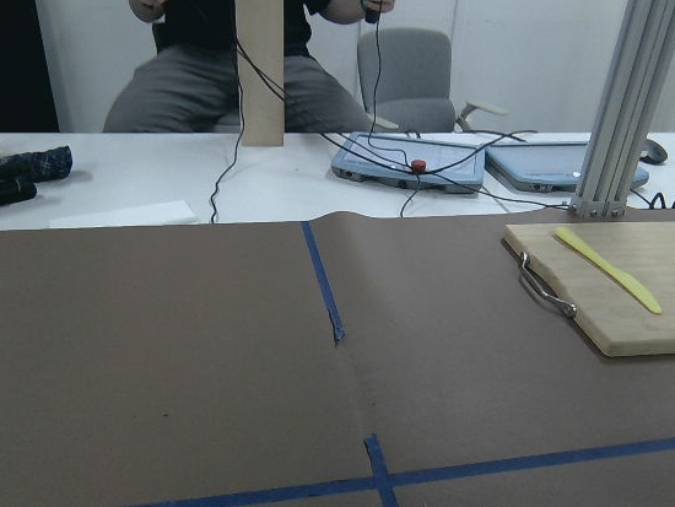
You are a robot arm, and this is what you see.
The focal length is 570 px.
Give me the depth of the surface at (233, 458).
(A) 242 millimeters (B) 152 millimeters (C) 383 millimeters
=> C
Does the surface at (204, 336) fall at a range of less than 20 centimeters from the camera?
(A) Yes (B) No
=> B
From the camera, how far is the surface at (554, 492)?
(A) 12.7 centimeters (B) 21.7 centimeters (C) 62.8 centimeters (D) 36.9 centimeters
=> D
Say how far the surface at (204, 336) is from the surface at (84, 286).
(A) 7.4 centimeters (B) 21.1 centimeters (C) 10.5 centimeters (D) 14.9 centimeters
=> D
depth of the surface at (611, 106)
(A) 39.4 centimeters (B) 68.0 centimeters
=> B
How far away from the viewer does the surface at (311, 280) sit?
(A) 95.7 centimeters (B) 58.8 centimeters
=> B
